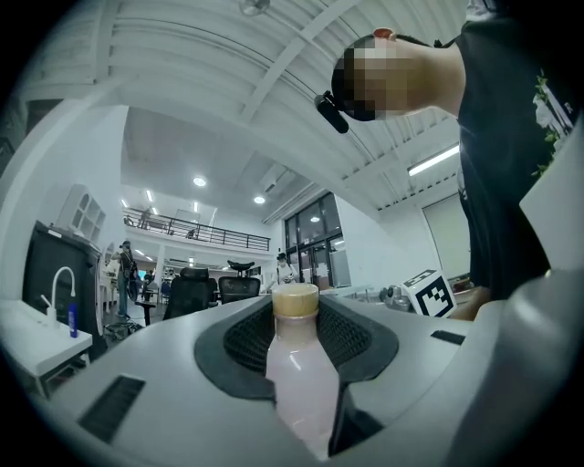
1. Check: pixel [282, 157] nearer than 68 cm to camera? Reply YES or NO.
NO.
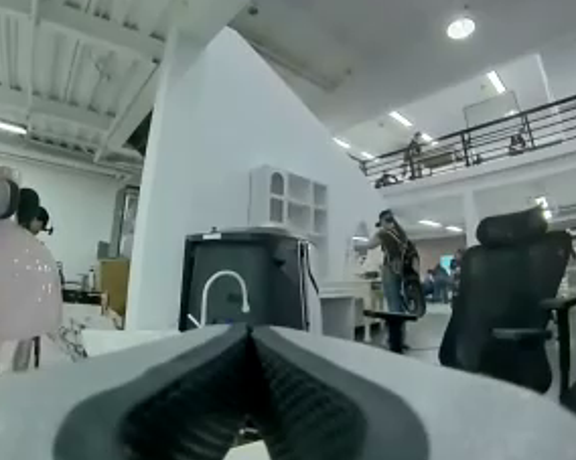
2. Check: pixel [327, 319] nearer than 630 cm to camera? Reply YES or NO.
YES.
